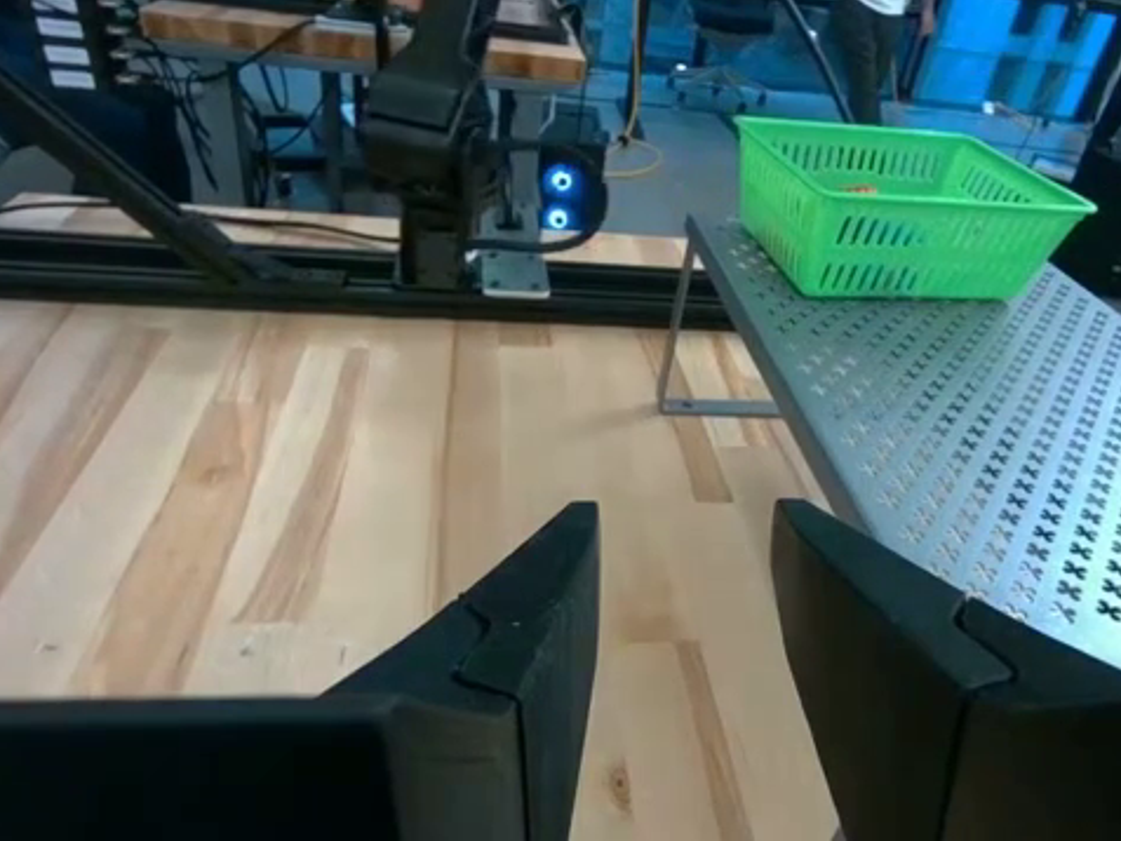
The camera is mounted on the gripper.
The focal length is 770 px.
<question>Does the green tray at pixel (910, 203) stretch wider than 400 mm? (Y/N)</question>
<answer>N</answer>
<question>Work out how far the green tray at pixel (910, 203) is from the camera's viewpoint. (in millimeters)</question>
<answer>approximately 343 mm</answer>
